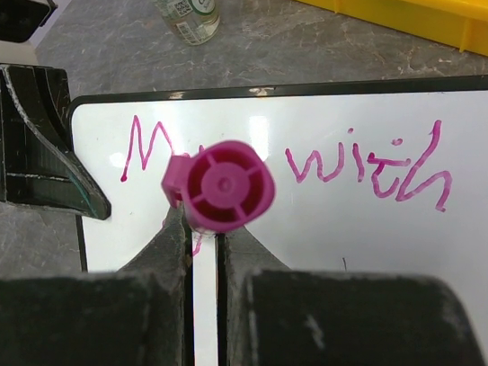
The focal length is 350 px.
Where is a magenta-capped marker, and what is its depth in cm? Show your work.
Pixel: (224, 184)
Edges: (208, 149), (231, 229)
Size in the image = sqrt((231 - 208)**2 + (229 - 149)**2) = 83 px
Actual size ~ 1.6 cm
Depth = focal length * actual size / size in the image = 350 * 1.6 / 83 = 6.7 cm
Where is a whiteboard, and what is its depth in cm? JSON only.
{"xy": [397, 193], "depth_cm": 15.3}
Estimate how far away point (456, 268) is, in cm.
14.4
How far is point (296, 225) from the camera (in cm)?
17.7
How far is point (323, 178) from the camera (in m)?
0.168
